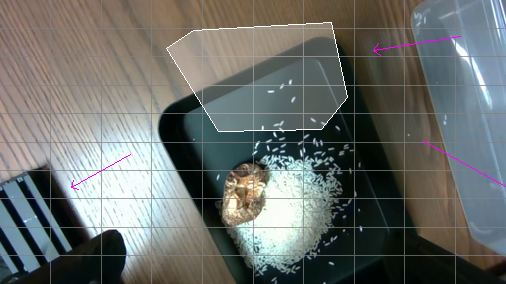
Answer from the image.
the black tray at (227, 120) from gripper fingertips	202 mm
